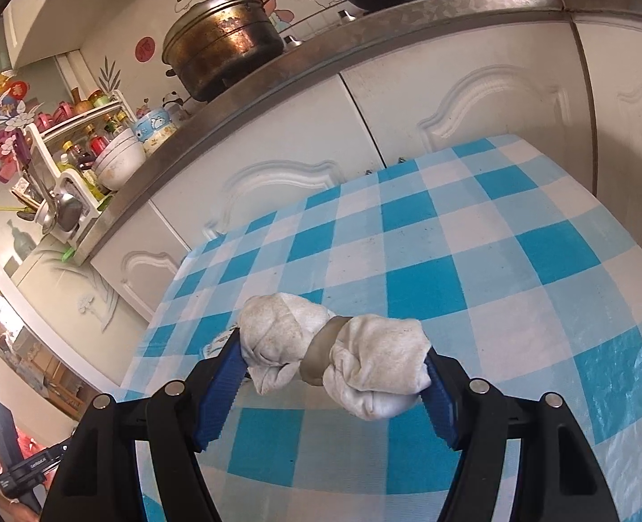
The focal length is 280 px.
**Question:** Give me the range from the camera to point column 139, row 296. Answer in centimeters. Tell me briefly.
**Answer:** In camera coordinates, point column 139, row 296 has a depth of 67 cm.

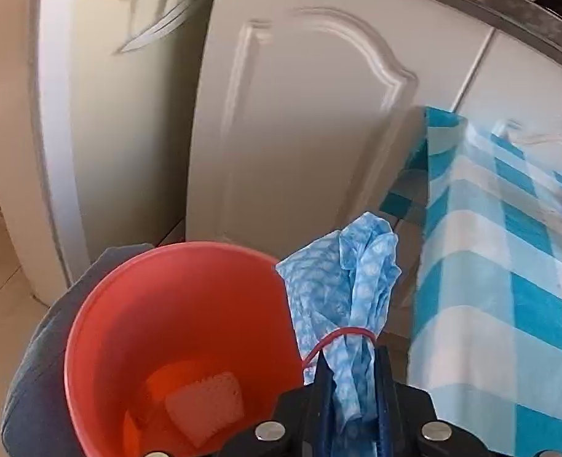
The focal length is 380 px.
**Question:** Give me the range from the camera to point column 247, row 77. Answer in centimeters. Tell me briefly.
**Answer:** In camera coordinates, point column 247, row 77 has a depth of 57 cm.

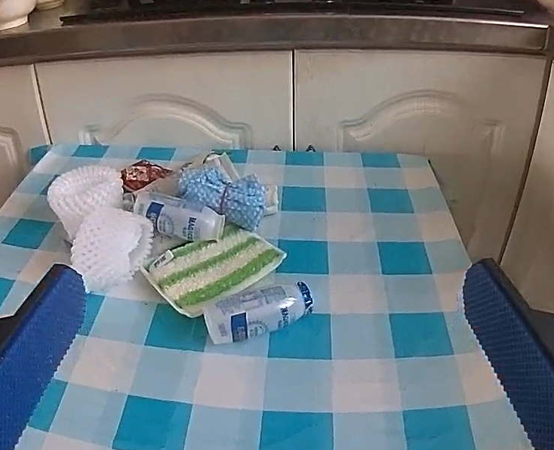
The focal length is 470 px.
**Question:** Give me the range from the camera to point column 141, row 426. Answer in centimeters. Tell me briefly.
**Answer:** In camera coordinates, point column 141, row 426 has a depth of 34 cm.

